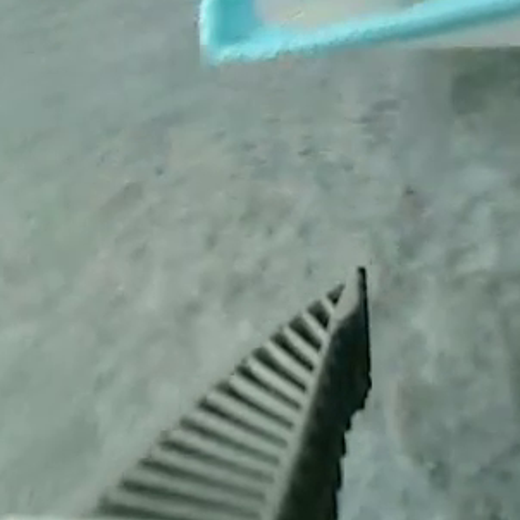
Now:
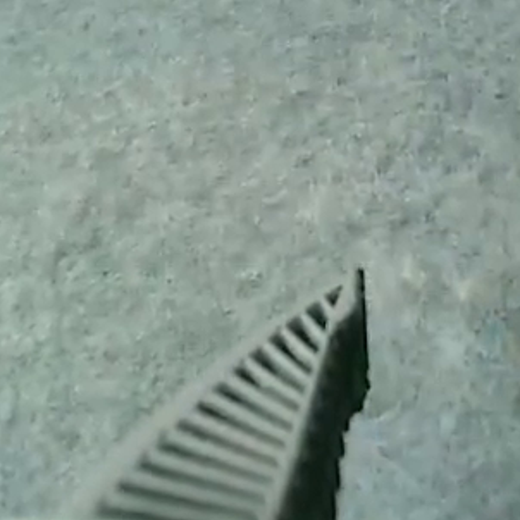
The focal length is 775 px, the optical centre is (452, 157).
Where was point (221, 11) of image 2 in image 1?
[34, 127]
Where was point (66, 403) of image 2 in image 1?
out of view
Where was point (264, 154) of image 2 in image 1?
[98, 255]
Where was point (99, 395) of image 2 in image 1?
out of view
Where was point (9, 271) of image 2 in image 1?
out of view
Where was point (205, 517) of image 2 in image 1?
on the gripper
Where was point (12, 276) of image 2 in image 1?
out of view
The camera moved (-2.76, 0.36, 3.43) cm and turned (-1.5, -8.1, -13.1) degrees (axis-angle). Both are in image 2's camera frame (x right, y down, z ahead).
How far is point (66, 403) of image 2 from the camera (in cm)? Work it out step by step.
In image 1: out of view, so can't triangulate
Estimated depth ≈ 22.4 cm
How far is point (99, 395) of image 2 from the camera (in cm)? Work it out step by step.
In image 1: out of view, so can't triangulate
Estimated depth ≈ 22.4 cm
